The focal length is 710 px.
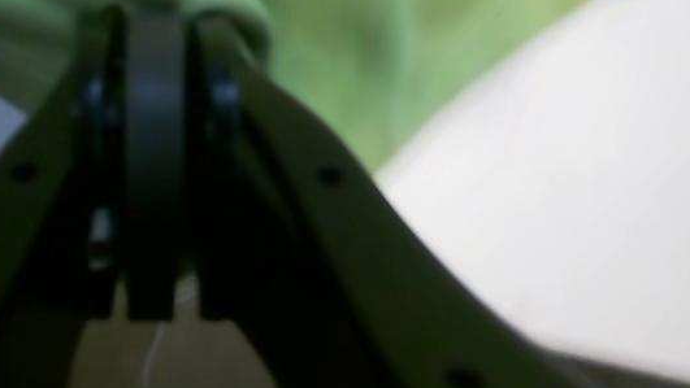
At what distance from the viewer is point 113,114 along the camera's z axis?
9.0 cm

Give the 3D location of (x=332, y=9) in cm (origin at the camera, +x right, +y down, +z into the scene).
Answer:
(-0.3, -3.8, 14.6)

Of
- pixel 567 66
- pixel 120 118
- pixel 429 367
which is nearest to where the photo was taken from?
pixel 429 367

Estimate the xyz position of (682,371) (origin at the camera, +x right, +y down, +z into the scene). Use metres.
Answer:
(0.087, 0.046, 0.223)

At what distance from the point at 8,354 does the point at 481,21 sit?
4.89 inches

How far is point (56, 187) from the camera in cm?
7.6

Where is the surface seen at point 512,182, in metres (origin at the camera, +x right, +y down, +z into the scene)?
(0.039, -0.004, 0.188)

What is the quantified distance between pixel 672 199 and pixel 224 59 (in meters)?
0.14

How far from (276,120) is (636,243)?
0.14 meters

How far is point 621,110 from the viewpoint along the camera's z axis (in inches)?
7.26

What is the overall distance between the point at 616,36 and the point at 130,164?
12.6 cm

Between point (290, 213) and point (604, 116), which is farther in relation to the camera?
point (604, 116)

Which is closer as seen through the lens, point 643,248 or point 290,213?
point 290,213

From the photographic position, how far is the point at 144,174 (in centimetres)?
8.7

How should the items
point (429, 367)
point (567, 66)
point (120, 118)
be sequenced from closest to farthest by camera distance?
1. point (429, 367)
2. point (120, 118)
3. point (567, 66)

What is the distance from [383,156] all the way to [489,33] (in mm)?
35

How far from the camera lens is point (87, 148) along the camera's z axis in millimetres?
86

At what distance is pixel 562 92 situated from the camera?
17.9cm

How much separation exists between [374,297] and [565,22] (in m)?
0.12

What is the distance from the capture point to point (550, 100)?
0.18 meters

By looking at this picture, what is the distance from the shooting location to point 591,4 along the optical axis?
0.546 feet

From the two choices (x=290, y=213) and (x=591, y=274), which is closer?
(x=290, y=213)

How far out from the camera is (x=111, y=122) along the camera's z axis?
0.294ft
